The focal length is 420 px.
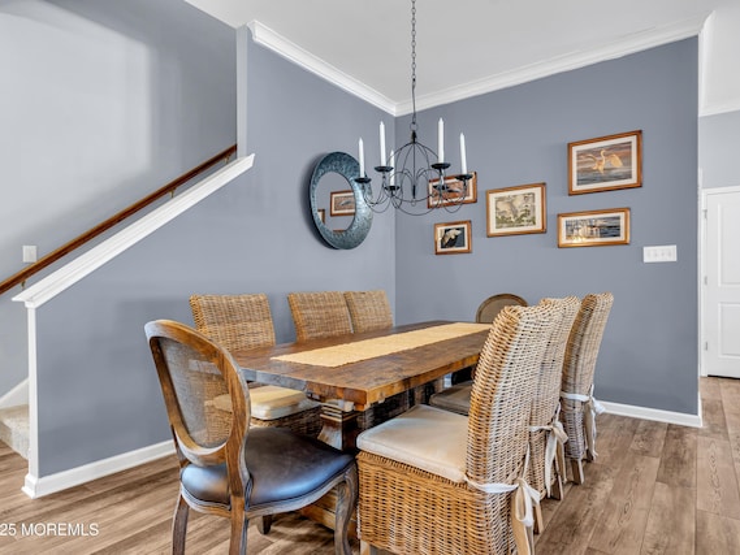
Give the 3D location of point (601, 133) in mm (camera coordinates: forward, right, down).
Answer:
(3178, 1803, -1123)

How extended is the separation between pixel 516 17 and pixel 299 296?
238 centimetres

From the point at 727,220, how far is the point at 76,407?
559cm

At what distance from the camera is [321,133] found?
11.6 feet

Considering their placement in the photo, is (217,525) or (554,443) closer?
(554,443)

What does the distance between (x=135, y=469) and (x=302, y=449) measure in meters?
1.52

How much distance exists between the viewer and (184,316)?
2.60 m

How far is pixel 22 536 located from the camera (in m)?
1.72

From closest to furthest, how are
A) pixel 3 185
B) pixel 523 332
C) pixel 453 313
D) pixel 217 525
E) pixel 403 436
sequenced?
pixel 523 332 → pixel 403 436 → pixel 217 525 → pixel 3 185 → pixel 453 313

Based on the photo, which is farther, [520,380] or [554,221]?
[554,221]

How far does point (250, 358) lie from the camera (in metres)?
1.72

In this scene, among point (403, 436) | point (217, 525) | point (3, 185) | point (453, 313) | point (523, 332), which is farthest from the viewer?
point (453, 313)

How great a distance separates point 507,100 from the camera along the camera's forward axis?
3625mm

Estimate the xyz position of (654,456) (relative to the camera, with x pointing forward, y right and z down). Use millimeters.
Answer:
(2332, 1635, 1029)

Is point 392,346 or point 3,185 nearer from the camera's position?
point 392,346

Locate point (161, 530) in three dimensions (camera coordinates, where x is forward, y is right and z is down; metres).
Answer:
(1.73, -0.85, 1.03)

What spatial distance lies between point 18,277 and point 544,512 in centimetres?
329

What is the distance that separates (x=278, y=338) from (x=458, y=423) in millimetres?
1922

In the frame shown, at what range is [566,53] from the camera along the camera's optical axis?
3241mm

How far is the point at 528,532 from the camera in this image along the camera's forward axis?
49.7 inches

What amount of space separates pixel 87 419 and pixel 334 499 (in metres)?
1.42

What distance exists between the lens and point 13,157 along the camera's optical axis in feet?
9.43

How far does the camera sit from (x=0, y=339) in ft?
9.32
